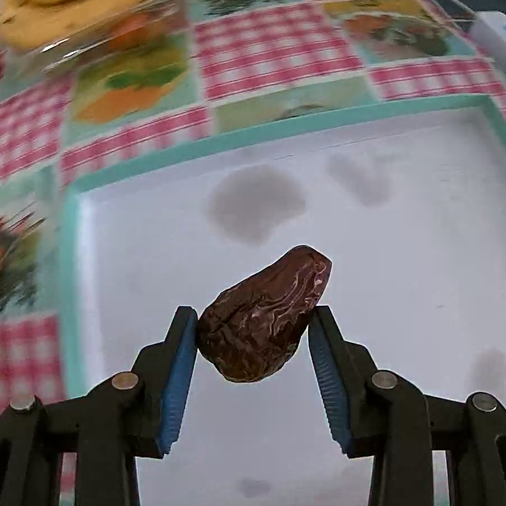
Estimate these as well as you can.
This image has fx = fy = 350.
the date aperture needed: 28 mm
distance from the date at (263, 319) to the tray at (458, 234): 146 mm
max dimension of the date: 53 mm
